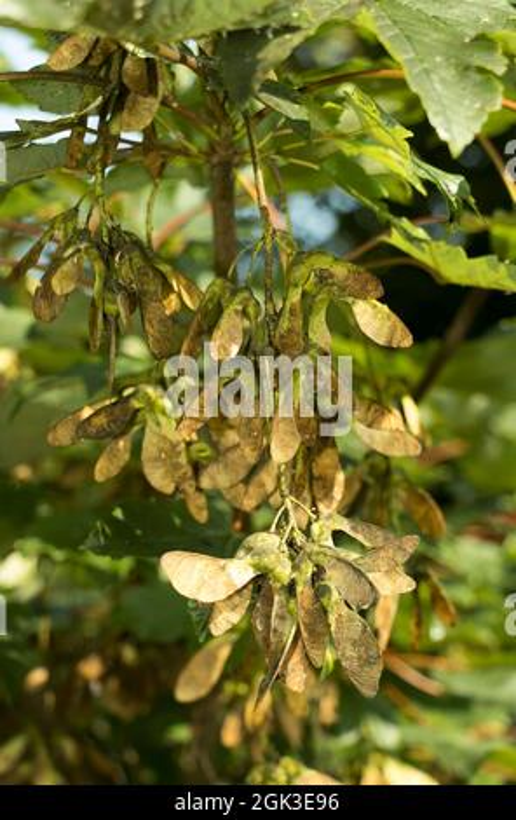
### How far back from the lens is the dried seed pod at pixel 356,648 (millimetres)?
Somewhere near 644 mm.

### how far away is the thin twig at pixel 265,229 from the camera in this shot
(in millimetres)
Looks like 695 mm.

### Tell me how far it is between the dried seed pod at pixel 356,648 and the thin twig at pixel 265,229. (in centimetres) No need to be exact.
Around 15 cm, point to point.

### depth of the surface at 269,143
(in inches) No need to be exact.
I'd say 32 in.

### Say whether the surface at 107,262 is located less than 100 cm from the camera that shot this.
Yes.

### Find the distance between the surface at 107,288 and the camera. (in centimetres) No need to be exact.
Depth: 69 cm.

